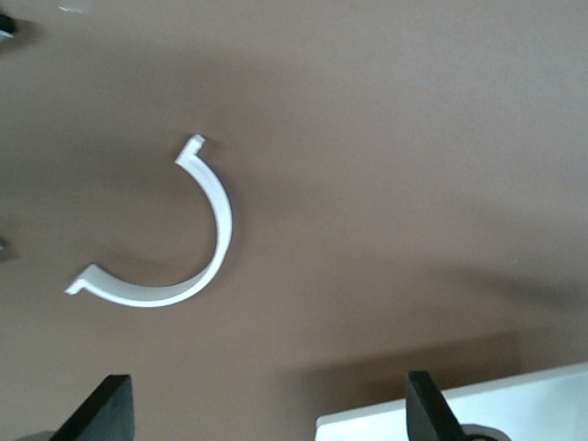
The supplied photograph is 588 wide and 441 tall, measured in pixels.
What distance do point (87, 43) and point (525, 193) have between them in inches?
15.89

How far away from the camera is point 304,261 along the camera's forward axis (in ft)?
1.463

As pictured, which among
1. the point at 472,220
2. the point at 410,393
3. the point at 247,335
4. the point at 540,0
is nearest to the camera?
the point at 410,393

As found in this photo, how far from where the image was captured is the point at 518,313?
0.463m

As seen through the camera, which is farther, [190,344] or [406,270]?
[190,344]

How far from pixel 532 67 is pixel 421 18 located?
10.4cm

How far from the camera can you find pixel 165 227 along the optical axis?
436 mm

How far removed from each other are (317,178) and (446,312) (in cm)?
19.0

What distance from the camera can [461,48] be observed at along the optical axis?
37.7 centimetres

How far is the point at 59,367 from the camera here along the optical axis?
49.4 centimetres

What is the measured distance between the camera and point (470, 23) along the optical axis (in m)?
0.370

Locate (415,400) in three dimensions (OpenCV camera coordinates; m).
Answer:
(0.036, 0.053, 0.136)

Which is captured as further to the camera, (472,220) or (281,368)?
(281,368)

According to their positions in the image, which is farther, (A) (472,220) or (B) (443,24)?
(A) (472,220)

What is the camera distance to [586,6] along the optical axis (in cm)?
36.5

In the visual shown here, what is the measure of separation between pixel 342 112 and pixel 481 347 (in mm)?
282

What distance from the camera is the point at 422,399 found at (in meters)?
0.129

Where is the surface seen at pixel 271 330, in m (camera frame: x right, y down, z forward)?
(-0.022, 0.111, 0.474)

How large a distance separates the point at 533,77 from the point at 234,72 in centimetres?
25.3

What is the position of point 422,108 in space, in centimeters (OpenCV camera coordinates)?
(11.1, -9.7, 39.4)

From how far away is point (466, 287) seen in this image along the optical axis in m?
0.453

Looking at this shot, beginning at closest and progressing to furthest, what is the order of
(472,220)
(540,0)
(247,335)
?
1. (540,0)
2. (472,220)
3. (247,335)

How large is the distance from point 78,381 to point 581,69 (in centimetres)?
57.2
